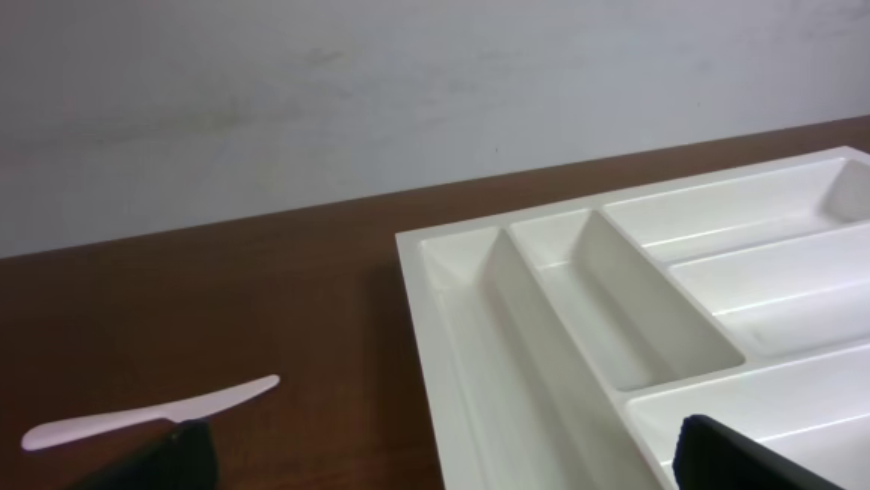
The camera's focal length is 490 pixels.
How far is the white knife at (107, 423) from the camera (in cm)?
33.0
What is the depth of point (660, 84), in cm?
59.5
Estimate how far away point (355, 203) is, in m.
0.610
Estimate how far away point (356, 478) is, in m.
0.284
